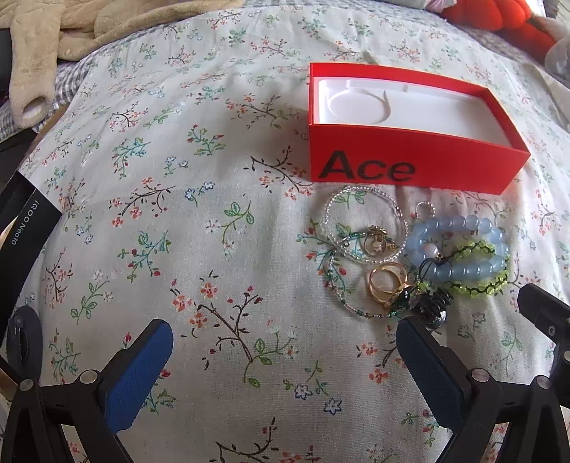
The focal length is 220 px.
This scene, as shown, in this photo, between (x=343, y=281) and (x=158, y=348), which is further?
(x=343, y=281)

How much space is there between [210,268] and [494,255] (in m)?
0.20

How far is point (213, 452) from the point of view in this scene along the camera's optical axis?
0.11 m

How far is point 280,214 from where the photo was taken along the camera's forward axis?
0.601ft

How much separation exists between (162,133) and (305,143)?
0.474 feet

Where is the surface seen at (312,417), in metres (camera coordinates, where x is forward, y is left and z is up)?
(0.117, -0.015, -0.096)

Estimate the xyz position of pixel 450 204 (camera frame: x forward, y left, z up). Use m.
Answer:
(0.177, -0.131, 0.028)

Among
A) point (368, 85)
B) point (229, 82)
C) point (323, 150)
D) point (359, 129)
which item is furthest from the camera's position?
point (229, 82)

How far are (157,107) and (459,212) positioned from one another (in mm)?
327

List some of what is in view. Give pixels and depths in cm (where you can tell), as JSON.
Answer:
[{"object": "blue bead bracelet", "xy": [460, 270]}, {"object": "dark bead charm", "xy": [436, 306], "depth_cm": 13.6}, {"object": "green bead bracelet", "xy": [494, 289]}]

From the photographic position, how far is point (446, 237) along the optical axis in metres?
0.17

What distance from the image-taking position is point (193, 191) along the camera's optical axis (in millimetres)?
191

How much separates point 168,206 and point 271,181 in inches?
3.23

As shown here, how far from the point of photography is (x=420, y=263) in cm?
16.2

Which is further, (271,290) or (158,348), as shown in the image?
(271,290)

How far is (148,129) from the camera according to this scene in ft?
0.77

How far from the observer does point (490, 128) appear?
16.2 centimetres

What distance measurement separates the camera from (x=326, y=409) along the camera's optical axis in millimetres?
120
